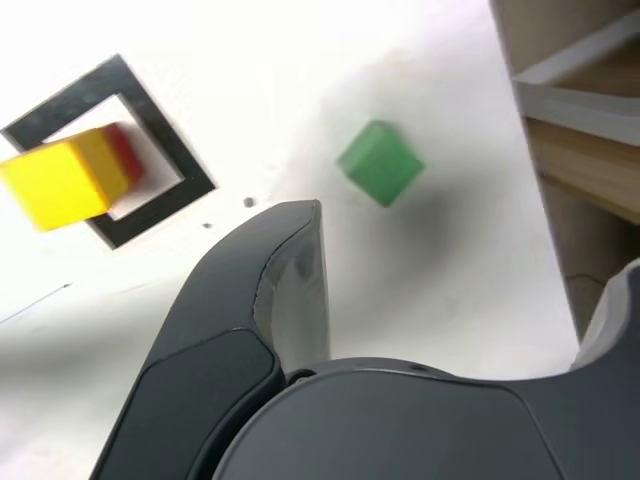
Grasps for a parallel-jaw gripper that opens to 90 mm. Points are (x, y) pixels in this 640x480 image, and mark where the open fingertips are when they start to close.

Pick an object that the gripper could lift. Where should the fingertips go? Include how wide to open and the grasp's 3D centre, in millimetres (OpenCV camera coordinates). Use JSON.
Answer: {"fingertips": [[345, 197], [404, 116]], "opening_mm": 72, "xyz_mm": [42, -60, 287]}

